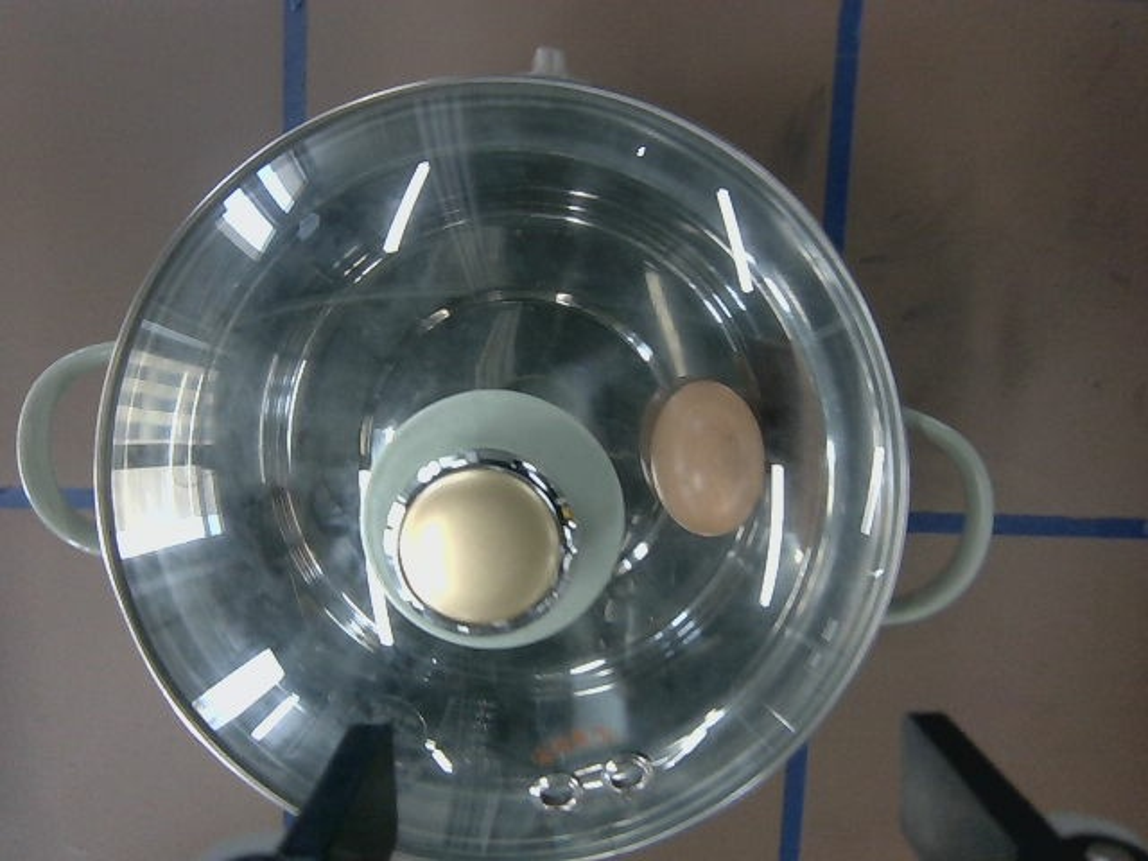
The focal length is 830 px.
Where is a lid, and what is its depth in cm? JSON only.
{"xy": [476, 547], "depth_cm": 18.1}
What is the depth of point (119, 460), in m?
0.242
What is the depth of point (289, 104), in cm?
35.9
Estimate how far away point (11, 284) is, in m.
0.370
